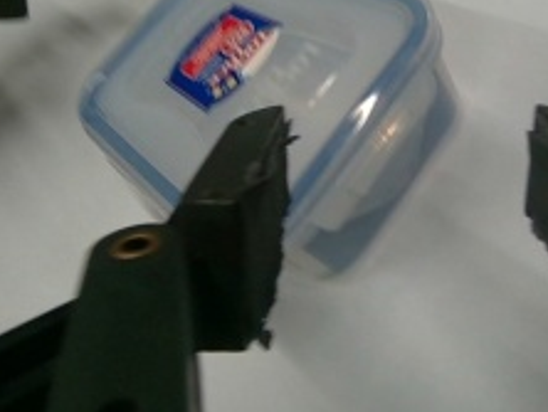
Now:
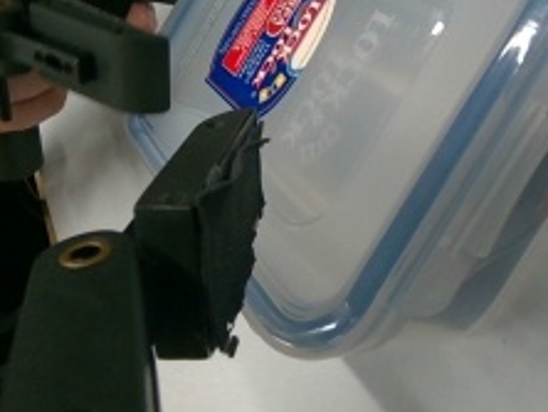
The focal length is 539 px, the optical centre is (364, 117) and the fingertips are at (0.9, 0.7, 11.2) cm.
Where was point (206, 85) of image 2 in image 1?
[166, 85]
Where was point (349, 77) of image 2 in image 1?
[285, 83]
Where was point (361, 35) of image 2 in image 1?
[296, 58]
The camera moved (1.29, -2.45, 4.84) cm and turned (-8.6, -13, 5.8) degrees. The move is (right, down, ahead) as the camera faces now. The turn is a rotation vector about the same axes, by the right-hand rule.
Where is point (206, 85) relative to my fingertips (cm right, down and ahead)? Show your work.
Same point in image 1: (166, 85)
Lens distortion: small
Corrected for the turn = (166, 85) rotated by (8.6, 13, -5.8) degrees = (288, 20)
Shift in x = 288 - 206 = 82 px
Pixels from centre = 288 - 364 = -76 px
Depth = (focal length * move right - pixels from centre * move ahead) / shift = (539 * 1.29 - (-76) * 4.84) / 82 = (695.31 - (-367.84)) / 82 = 1063.15 / 82 = 13.0 cm
Right of the camera = (x - centre x) * depth / focal length = (206 - 364) * 13.0 / 539 = -3.8 cm
Down from the camera = (y - centre y) * depth / focal length = (85 - 117) * 13.0 / 539 = -0.8 cm
From the fingertips = (right, down, depth) - fingertips = (-3.8, -0.8, 13.0) - (0.9, 0.7, 11.2) = (-4.7, -1.5, 1.8) cm
If I closed now, would that point be between the fingertips? no
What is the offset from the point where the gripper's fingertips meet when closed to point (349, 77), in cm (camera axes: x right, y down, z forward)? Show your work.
Same point in image 1: (285, 83)
Lens distortion: small
Corrected for the turn = (285, 83) rotated by (8.6, 13, -5.8) degrees = (400, 3)
Shift in y = 3 - 77 = -74 px
Pixels from centre = 3 - 117 = -114 px
Depth = (focal length * move down - pixels from centre * move ahead) / shift = (539 * (-2.45) - (-114) * 4.84) / (-74) = (-1320.55 - (-551.76)) / (-74) = -768.79 / (-74) = 10.4 cm
Right of the camera = (x - centre x) * depth / focal length = (349 - 364) * 10.4 / 539 = -0.3 cm
Down from the camera = (y - centre y) * depth / focal length = (77 - 117) * 10.4 / 539 = -0.8 cm
From the fingertips = (right, down, depth) - fingertips = (-0.3, -0.8, 10.4) - (0.9, 0.7, 11.2) = (-1.2, -1.5, -0.8) cm
If I closed now, would that point be between the fingertips? maybe
